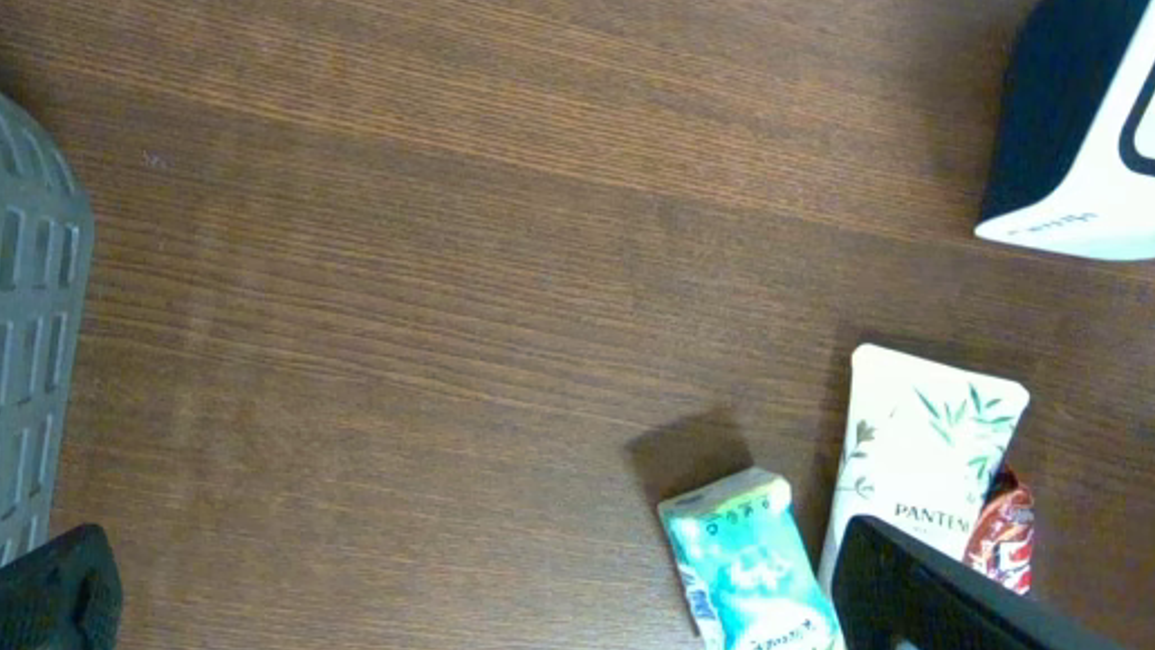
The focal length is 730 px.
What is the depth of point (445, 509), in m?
0.321
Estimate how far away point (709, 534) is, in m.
0.301
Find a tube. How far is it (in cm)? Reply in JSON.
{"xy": [936, 413], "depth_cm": 31.3}
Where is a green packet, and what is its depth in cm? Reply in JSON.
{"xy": [761, 608], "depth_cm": 29.7}
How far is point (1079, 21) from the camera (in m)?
0.297
